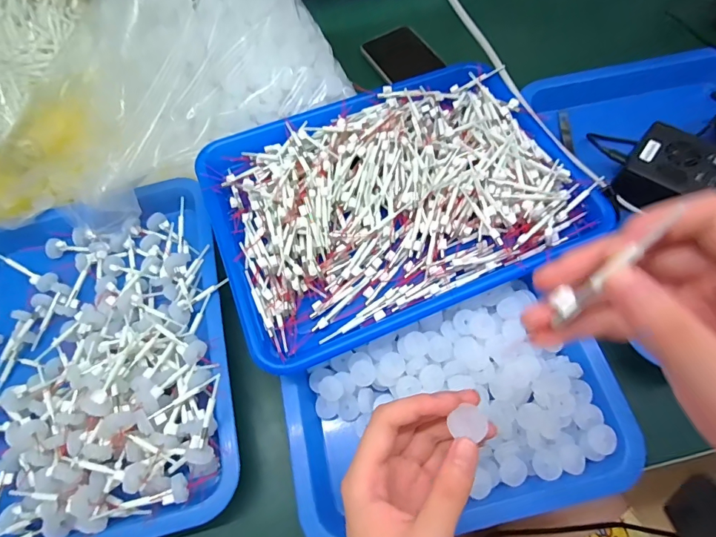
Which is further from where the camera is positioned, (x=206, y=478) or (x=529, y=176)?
(x=529, y=176)

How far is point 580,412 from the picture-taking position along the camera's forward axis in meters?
0.334

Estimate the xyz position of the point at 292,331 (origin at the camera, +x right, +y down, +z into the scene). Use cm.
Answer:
(-5.6, 5.3, 35.5)

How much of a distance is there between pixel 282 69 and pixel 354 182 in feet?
0.486

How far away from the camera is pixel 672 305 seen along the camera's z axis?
0.150 meters

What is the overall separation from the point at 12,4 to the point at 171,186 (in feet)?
0.815

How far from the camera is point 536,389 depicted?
1.107ft

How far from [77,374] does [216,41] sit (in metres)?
0.349

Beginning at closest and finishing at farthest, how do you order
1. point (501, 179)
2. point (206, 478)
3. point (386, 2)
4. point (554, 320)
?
1. point (554, 320)
2. point (206, 478)
3. point (501, 179)
4. point (386, 2)

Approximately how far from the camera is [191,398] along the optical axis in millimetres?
351

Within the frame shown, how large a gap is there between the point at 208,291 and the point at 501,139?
309 mm

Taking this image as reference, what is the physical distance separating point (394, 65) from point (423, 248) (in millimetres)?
330

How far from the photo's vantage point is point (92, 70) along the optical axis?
44.2cm

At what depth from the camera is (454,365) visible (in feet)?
1.154

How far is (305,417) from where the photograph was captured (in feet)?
1.142

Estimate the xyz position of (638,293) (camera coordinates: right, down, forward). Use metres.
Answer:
(0.104, 0.009, 0.156)

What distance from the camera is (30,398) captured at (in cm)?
35.2

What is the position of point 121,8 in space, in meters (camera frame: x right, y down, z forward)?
(-0.252, -0.278, 0.448)

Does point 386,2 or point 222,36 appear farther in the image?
point 386,2

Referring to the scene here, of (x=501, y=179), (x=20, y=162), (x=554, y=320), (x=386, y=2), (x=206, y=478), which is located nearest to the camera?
(x=554, y=320)

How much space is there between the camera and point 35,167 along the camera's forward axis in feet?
1.440

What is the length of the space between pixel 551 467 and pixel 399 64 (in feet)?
1.672

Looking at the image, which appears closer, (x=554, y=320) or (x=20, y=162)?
(x=554, y=320)
